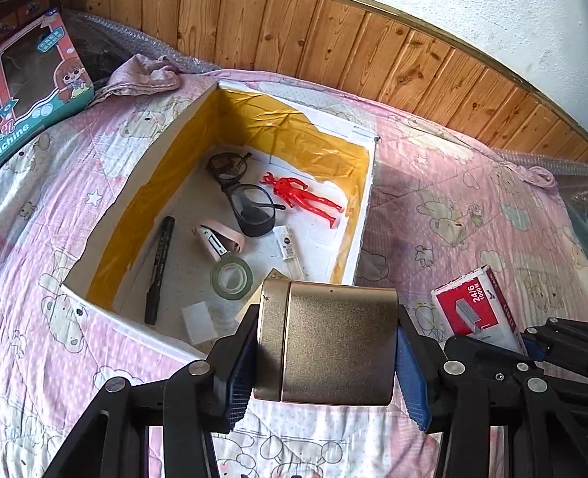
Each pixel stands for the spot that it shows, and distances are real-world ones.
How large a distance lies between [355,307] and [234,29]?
0.596 metres

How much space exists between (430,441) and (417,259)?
10.35 inches

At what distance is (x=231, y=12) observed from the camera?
1.439 feet

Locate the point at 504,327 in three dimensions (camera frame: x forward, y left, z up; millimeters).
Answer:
(122, -111, -48)

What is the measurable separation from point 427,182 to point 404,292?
0.244 meters

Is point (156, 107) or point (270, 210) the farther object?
point (156, 107)

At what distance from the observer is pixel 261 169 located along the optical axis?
41.9cm

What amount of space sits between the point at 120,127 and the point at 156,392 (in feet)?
1.652

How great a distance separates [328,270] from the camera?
0.370 m

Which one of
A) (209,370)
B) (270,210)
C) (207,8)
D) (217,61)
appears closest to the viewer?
(209,370)

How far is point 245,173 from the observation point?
409 mm

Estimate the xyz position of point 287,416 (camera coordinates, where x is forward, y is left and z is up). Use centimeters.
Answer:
(27.2, 1.1, -18.9)

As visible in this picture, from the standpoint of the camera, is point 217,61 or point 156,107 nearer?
point 156,107

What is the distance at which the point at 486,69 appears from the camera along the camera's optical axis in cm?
44.5

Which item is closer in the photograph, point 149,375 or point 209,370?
point 209,370

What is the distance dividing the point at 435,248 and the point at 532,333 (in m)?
0.310

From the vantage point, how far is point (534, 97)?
17.80 inches

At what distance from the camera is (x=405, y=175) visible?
19.41 inches

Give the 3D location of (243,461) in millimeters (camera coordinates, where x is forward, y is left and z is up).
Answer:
(237, 59, -229)

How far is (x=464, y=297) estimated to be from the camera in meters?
0.138

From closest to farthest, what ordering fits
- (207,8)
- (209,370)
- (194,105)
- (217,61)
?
1. (209,370)
2. (194,105)
3. (207,8)
4. (217,61)

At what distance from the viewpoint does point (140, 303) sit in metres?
0.300

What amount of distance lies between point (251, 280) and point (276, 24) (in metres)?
0.477
